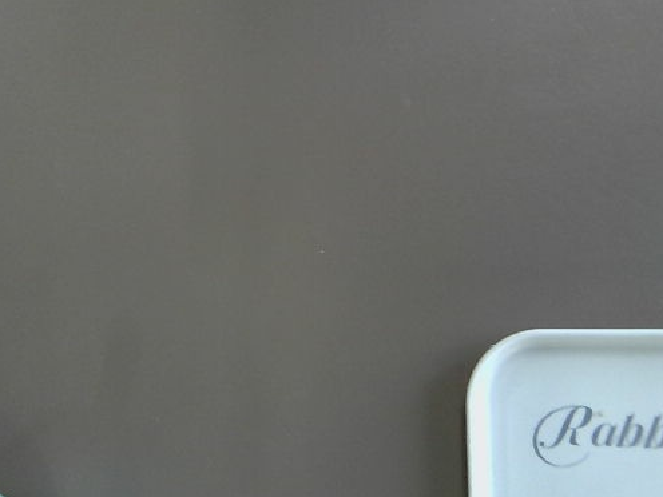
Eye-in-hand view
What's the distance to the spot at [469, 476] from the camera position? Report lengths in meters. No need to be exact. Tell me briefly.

0.28 m from the camera.

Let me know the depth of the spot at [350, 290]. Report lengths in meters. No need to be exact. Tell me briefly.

0.31 m or so.

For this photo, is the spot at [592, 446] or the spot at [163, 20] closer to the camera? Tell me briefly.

the spot at [592, 446]

